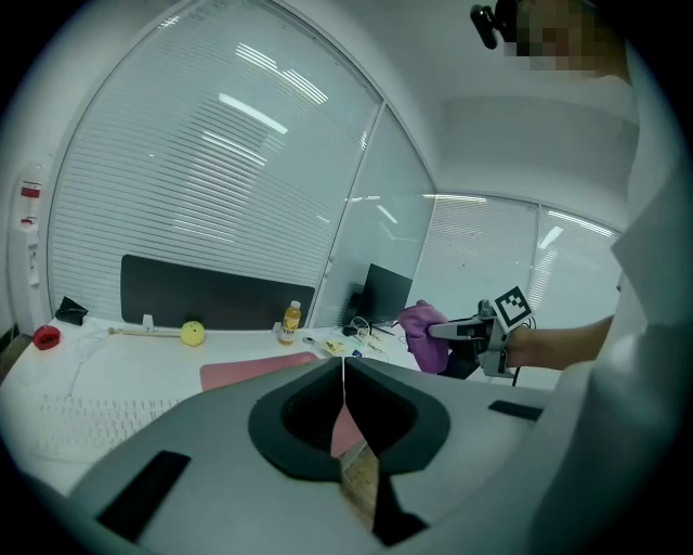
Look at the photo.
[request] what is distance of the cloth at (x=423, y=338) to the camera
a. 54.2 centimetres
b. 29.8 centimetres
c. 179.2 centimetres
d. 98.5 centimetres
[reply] b
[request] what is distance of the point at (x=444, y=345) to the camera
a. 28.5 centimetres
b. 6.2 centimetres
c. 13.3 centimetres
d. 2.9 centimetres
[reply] a
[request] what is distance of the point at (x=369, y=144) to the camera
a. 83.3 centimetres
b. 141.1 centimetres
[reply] a
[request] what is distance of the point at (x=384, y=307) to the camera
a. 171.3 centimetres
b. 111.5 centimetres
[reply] b
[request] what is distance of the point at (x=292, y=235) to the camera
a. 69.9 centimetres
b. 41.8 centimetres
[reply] a
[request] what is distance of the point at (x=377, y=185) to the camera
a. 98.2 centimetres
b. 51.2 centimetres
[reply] a
